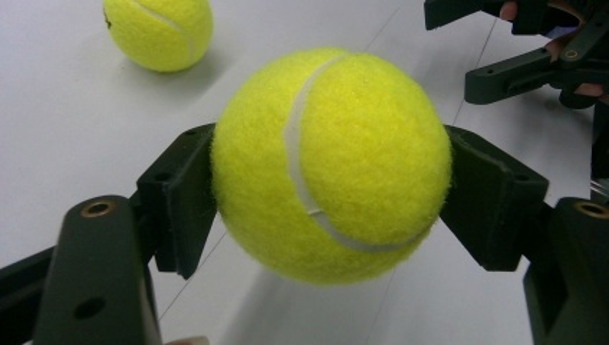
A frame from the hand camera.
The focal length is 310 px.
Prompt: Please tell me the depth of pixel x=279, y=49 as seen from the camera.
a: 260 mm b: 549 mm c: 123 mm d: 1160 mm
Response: a

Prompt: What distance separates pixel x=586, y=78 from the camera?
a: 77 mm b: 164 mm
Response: b

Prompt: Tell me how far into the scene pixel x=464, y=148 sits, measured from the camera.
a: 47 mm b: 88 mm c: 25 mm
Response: b

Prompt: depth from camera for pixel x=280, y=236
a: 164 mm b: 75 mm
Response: b

